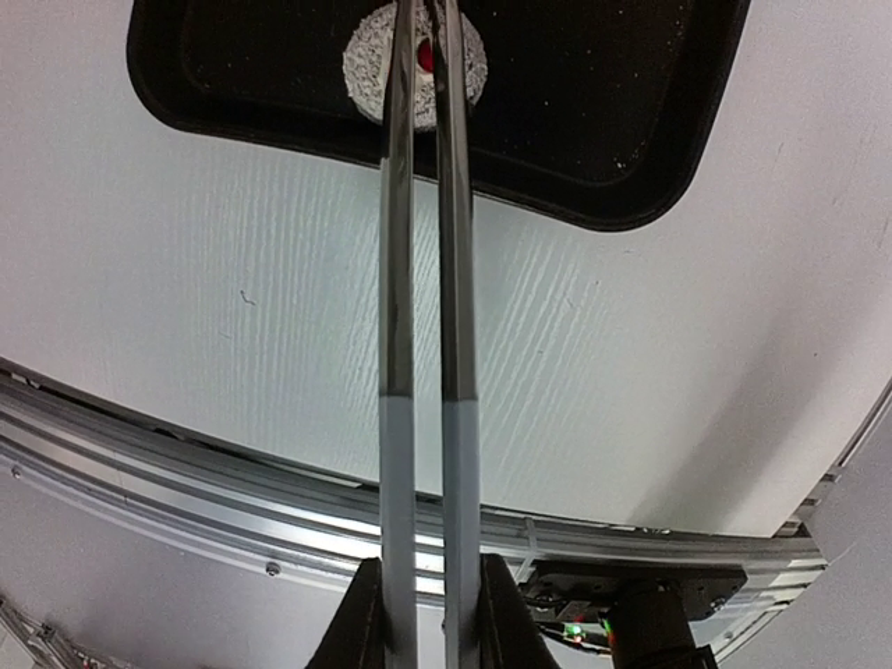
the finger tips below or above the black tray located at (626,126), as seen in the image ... Below
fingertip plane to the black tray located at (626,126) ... 141 mm
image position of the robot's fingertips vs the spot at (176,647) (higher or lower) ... Higher
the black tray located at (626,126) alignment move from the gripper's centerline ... Right by 84 mm; up by 88 mm
